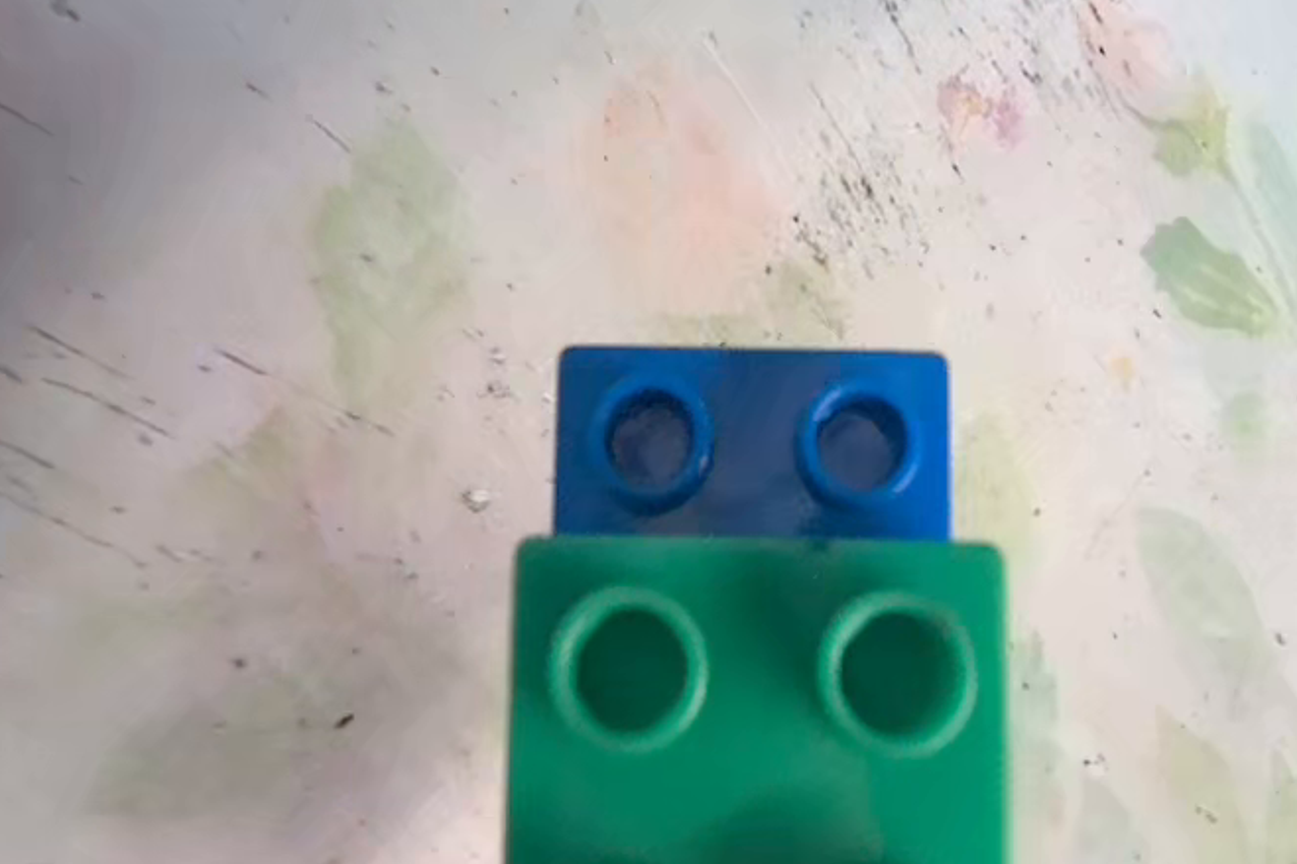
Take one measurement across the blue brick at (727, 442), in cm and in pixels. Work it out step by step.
Physical span: about 2.8 cm
Edge pixels: (557, 440), (948, 446)
Apparent span = sqrt((948 - 557)^2 + (446 - 440)^2) = 391 px
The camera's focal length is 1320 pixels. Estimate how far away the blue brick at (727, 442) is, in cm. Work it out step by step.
Distance from the camera = focal length * physical span / apparent span = 1320 * 2.8 / 391 = 9.5 cm
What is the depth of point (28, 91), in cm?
20.8
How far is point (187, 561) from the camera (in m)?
0.21
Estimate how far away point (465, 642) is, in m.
0.23
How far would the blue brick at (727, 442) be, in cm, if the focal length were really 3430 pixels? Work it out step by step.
Distance from the camera = focal length * physical span / apparent span = 3430 * 2.8 / 391 = 24.6 cm
